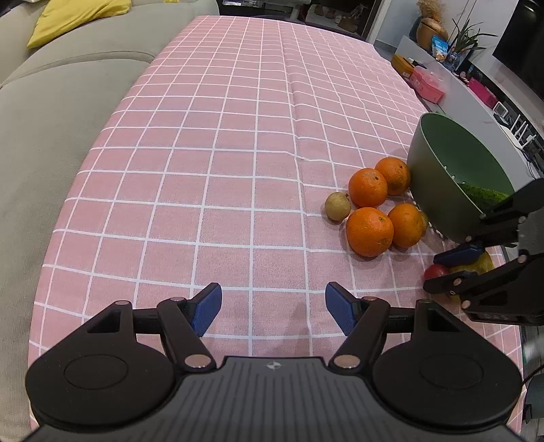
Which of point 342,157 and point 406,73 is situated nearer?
point 342,157

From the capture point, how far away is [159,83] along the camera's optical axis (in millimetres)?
331

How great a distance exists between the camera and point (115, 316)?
7.7 cm

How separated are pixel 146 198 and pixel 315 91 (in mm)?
320

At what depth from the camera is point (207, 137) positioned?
0.911 ft

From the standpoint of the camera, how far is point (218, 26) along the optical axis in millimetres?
535

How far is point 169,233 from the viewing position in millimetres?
210

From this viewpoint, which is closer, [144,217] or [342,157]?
[144,217]

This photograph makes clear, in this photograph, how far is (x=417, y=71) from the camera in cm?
151.2

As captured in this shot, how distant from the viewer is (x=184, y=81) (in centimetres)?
34.0

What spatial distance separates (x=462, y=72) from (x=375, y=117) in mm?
2094

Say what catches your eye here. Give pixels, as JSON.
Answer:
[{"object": "grey sofa", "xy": [51, 112]}, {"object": "yellow cushion", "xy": [78, 19]}, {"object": "low white cabinet", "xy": [476, 102]}]

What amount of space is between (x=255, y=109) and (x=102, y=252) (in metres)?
0.261

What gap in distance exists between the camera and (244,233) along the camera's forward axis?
0.731 feet

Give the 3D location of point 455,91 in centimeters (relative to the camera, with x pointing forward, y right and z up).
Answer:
(134.5, 137.9, 103.1)

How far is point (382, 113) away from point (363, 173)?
235mm

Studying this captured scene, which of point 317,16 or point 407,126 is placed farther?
point 317,16

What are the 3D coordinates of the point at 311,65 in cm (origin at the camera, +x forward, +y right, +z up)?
(44.8, 7.9, 33.7)
